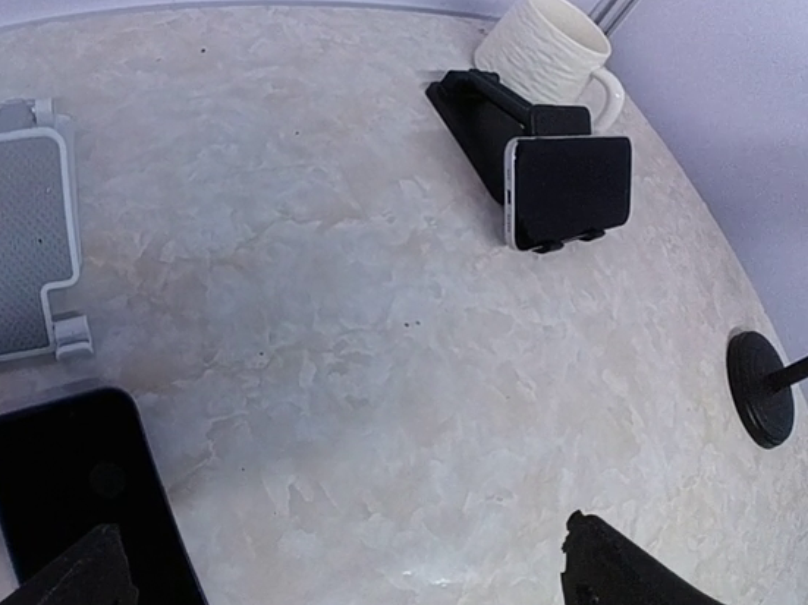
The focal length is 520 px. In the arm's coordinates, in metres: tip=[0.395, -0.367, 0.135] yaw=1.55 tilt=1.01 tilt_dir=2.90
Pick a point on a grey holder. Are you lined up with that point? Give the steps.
Grey holder: pixel (2, 202)
Where the gripper would land if lowered vertically: (248, 559)
Error right in the picture: about -0.122 m
Error up in the picture: about 0.121 m
Picture right, in the arm's axes = (cos(yaw), sin(yaw)) = (cos(1.55), sin(1.55)) = (0.021, 1.000)
Picture up, in the arm's axes = (-sin(yaw), cos(yaw)) = (-1.000, 0.021)
Move = error right * picture right + error up * picture up = -0.122 * (0.021, 1.000) + 0.121 * (-1.000, 0.021) = (-0.124, -0.119) m
Target = tip + move = (0.395, -0.367) + (-0.124, -0.119) = (0.271, -0.486) m
Length of the move = sqrt((-0.124)^2 + (-0.119)^2) = 0.172 m
Lined up (within 0.02 m)? 0.172 >= 0.02, so no
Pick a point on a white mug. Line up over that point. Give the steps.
White mug: pixel (546, 49)
Where the gripper would land if lowered vertically: (248, 559)
Error right in the picture: about 0.189 m
Error up in the picture: about 0.340 m
Picture right, in the arm's axes = (cos(yaw), sin(yaw)) = (cos(1.55), sin(1.55)) = (0.021, 1.000)
Picture up, in the arm's axes = (-sin(yaw), cos(yaw)) = (-1.000, 0.021)
Move = error right * picture right + error up * picture up = 0.189 * (0.021, 1.000) + 0.340 * (-1.000, 0.021) = (-0.336, 0.196) m
Target = tip + move = (0.395, -0.367) + (-0.336, 0.196) = (0.059, -0.171) m
Length of the move = sqrt((-0.336)^2 + 0.196^2) = 0.389 m
Already lined up (within 0.02 m)? 0.389 >= 0.02, so no
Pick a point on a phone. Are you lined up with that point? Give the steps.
Phone: pixel (568, 185)
Where the gripper would land if lowered vertically: (248, 559)
Error right in the picture: about 0.184 m
Error up in the picture: about 0.214 m
Picture right, in the arm's axes = (cos(yaw), sin(yaw)) = (cos(1.55), sin(1.55)) = (0.021, 1.000)
Picture up, in the arm's axes = (-sin(yaw), cos(yaw)) = (-1.000, 0.021)
Move = error right * picture right + error up * picture up = 0.184 * (0.021, 1.000) + 0.214 * (-1.000, 0.021) = (-0.210, 0.188) m
Target = tip + move = (0.395, -0.367) + (-0.210, 0.188) = (0.185, -0.179) m
Length of the move = sqrt((-0.210)^2 + 0.188^2) = 0.282 m
Lined up (within 0.02 m)? 0.282 >= 0.02, so no
